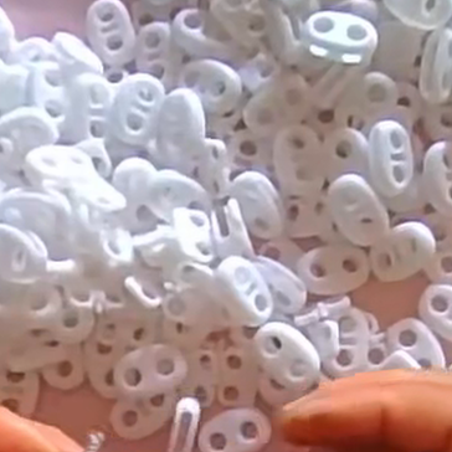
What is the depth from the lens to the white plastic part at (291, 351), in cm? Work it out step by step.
Edges: (286, 323), (286, 387)
Physical span across the line of sight ≈ 2.0 cm
Apparent span = 387 − 323 = 64 px
Focal length ≈ 960 px
Depth = focal length × physical span / apparent span = 960 × 2.0 / 64 = 30.0 cm
